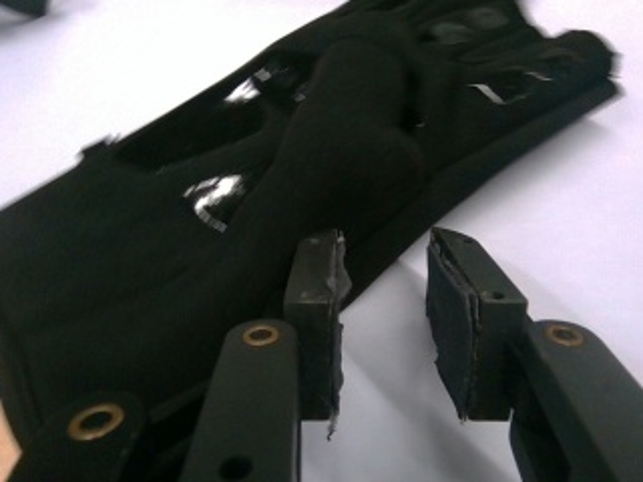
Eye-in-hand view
Prompt: Estimate how far from the lens the spot at pixel (x=147, y=348) is.
1: 5.8 inches 2: 4.0 inches
Response: 2

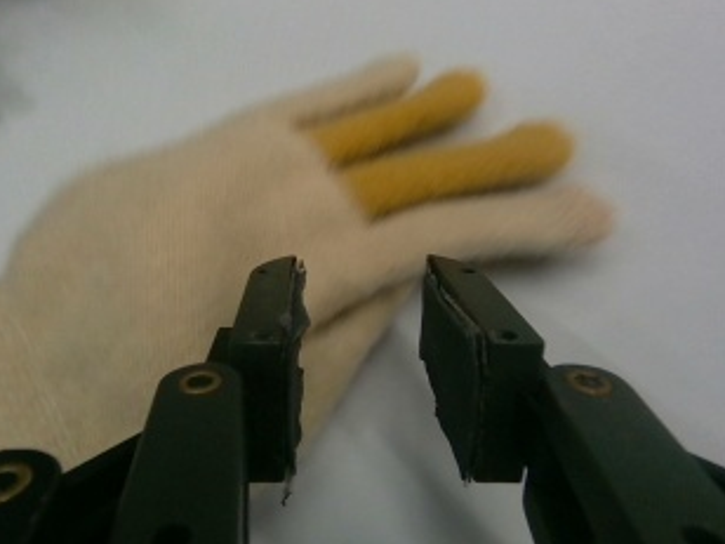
Prompt: Estimate how far from the lens the spot at pixel (x=83, y=375) is.
1: 2.6 inches 2: 0.9 inches 3: 1.5 inches 4: 4.5 inches
Response: 4

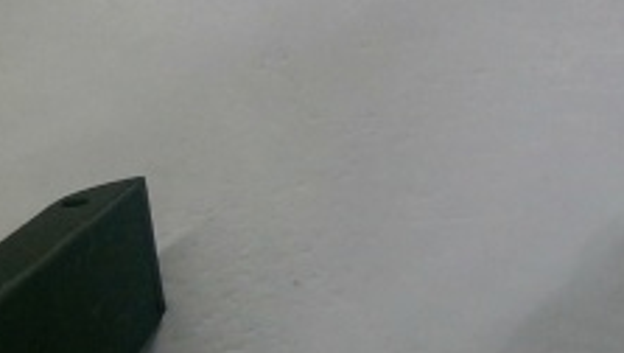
Prompt: Estimate how far from the lens the spot at pixel (x=443, y=23) is.
1: 5.0 inches 2: 2.4 inches
Response: 1

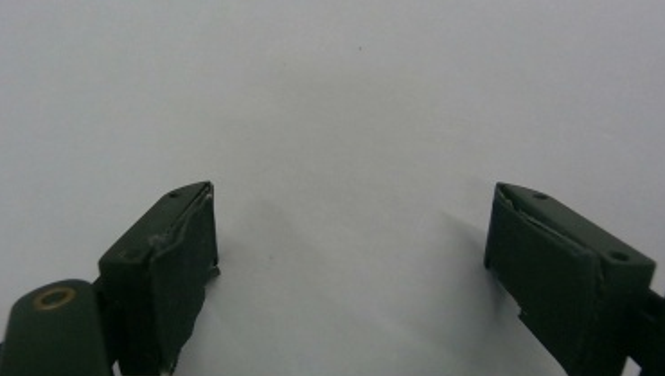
Prompt: Estimate how far from the lens the spot at pixel (x=601, y=312) is.
1: 2.5 inches 2: 5.3 inches
Response: 1

